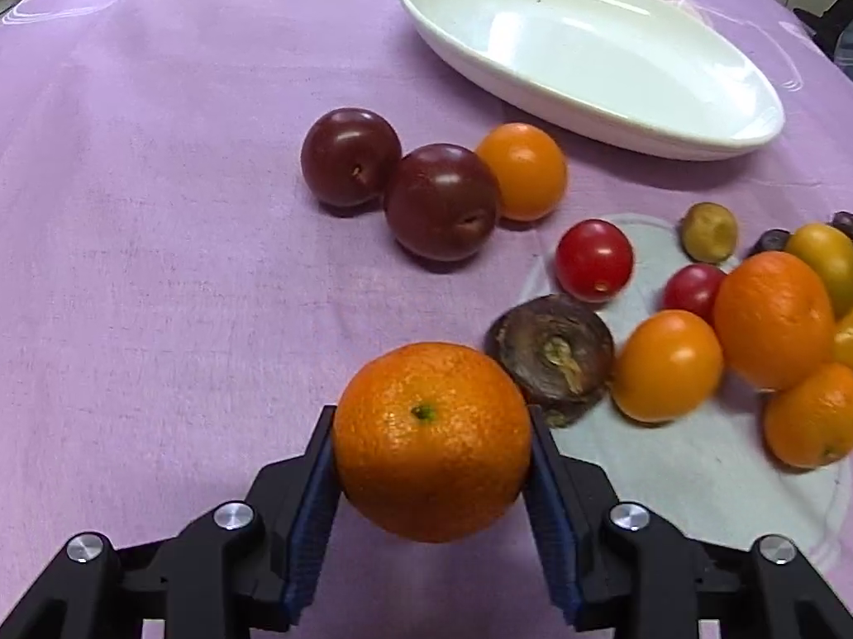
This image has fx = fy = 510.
Question: Moving your eyes upward from the bottom of the picture, which do you hit first: the big orange at x=430, y=428 or the brown chestnut-like fruit at x=439, y=201?
1. the brown chestnut-like fruit
2. the big orange
Answer: 2.

Question: Scanning the photo from top to bottom, do you reach the brown chestnut-like fruit at x=439, y=201 before the big orange at x=430, y=428?
1. yes
2. no
Answer: 1.

Question: If this were one lens of a stereo pair, which would show the smaller disparity between left and right images: the brown chestnut-like fruit at x=439, y=201 or the big orange at x=430, y=428?
1. the big orange
2. the brown chestnut-like fruit
Answer: 2.

